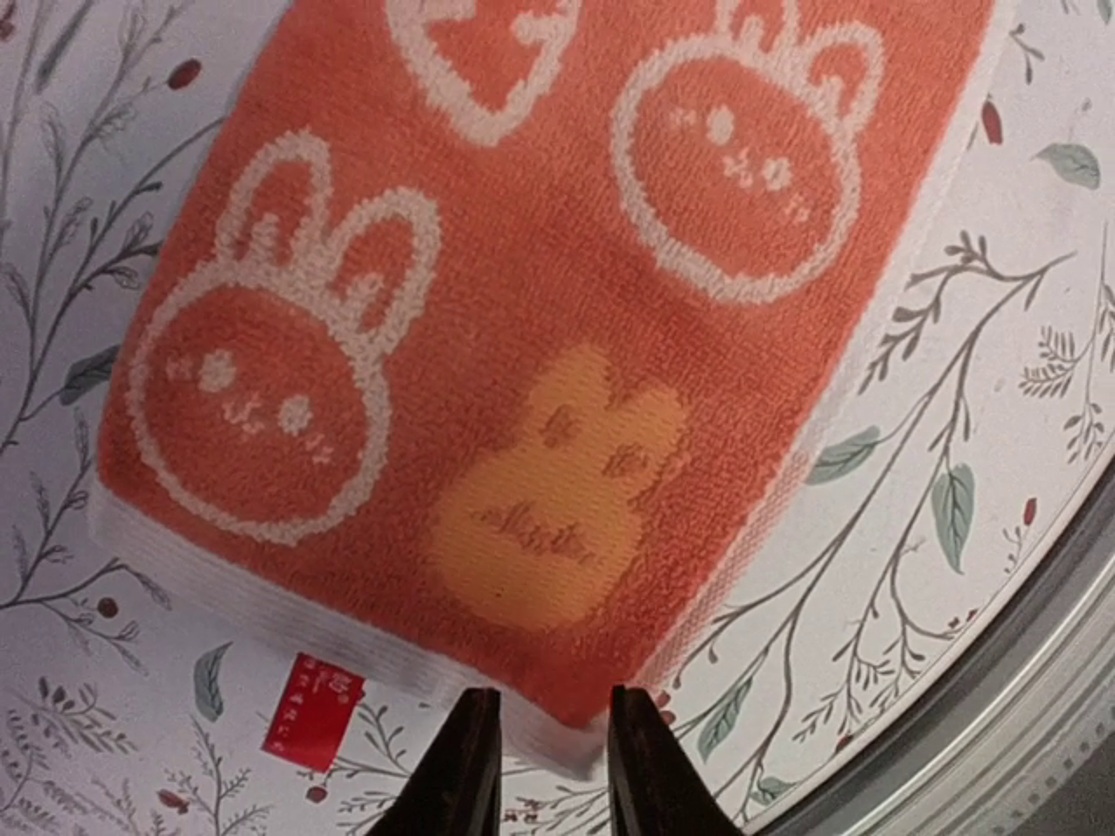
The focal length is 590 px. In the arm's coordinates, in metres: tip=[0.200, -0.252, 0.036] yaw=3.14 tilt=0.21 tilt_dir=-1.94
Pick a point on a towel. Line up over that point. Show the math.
Towel: pixel (490, 361)
Going straight down, the gripper lands at: (545, 630)
Gap right in the picture ≈ -0.009 m
Gap up in the picture ≈ 0.056 m
Picture right, in the arm's axes = (cos(yaw), sin(yaw)) = (cos(3.14), sin(3.14)) = (-1.000, 0.002)
Picture up, in the arm's axes = (-sin(yaw), cos(yaw)) = (-0.002, -1.000)
Move = gap right · picture right + gap up · picture up = -0.009 · (-1.000, 0.002) + 0.056 · (-0.002, -1.000) = (0.009, -0.056) m
Goal = tip + move = (0.200, -0.252) + (0.009, -0.056) = (0.209, -0.308) m
Length of the move = √(0.009² + (-0.056)²) = 0.057 m
Lined up to begin with (within 0.02 m)? 0.057 ≥ 0.02, so no
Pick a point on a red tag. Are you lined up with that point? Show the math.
Red tag: pixel (319, 701)
Going straight down, the gripper lands at: (545, 630)
Gap right in the picture ≈ -0.054 m
Gap up in the picture ≈ -0.024 m
Picture right, in the arm's axes = (cos(yaw), sin(yaw)) = (cos(3.14), sin(3.14)) = (-1.000, 0.002)
Picture up, in the arm's axes = (-sin(yaw), cos(yaw)) = (-0.002, -1.000)
Move = gap right · picture right + gap up · picture up = -0.054 · (-1.000, 0.002) + (-0.024) · (-0.002, -1.000) = (0.054, 0.024) m
Goal = tip + move = (0.200, -0.252) + (0.054, 0.024) = (0.254, -0.228) m
Length of the move = √(0.054² + 0.024²) = 0.059 m
Lined up (within 0.02 m)? 0.059 ≥ 0.02, so no
